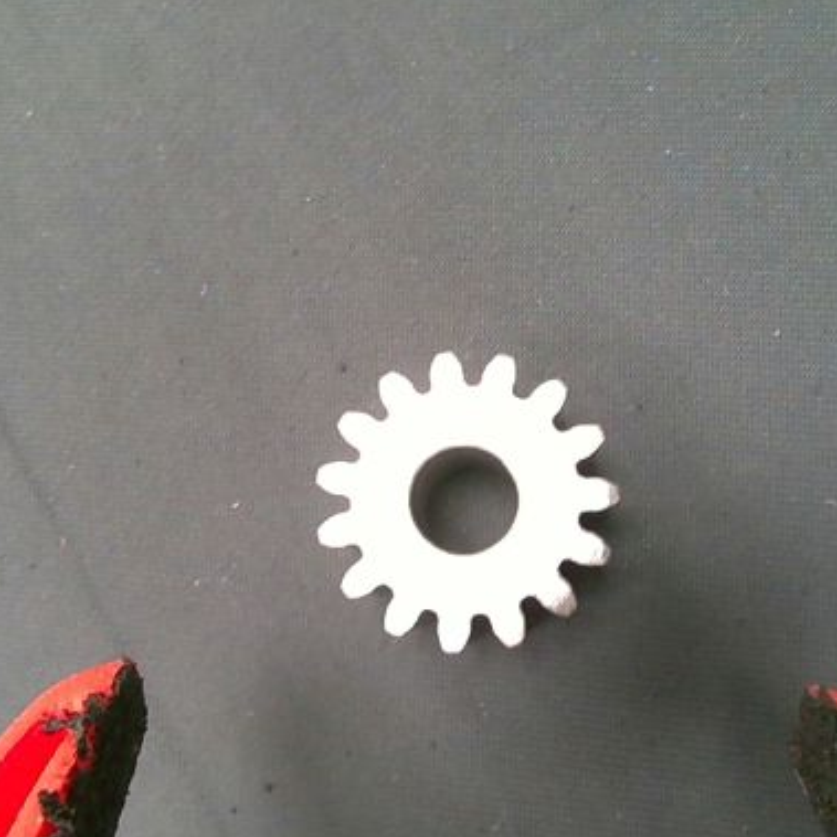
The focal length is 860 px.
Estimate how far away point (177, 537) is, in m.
0.150
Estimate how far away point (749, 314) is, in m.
0.139
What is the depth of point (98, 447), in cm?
15.3
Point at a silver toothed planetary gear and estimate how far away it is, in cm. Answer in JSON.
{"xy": [482, 418], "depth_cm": 12.0}
